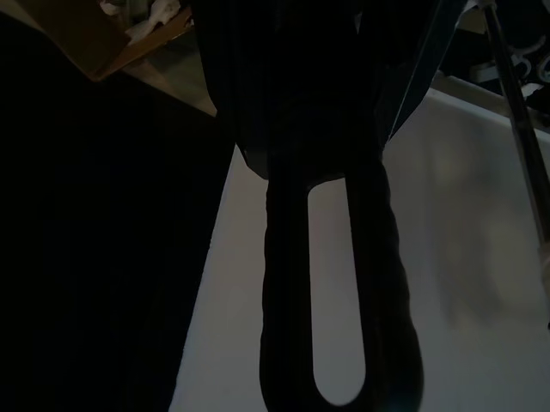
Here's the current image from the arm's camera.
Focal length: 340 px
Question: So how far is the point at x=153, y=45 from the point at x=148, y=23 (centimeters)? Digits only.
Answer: 6.0

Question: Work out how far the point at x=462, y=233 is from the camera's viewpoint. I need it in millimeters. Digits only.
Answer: 454

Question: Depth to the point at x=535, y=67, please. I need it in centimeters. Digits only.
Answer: 61.5

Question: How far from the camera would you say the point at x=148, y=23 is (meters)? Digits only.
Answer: 0.585

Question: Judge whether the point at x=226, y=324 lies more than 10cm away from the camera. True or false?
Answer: true

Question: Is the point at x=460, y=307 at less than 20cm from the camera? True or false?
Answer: false

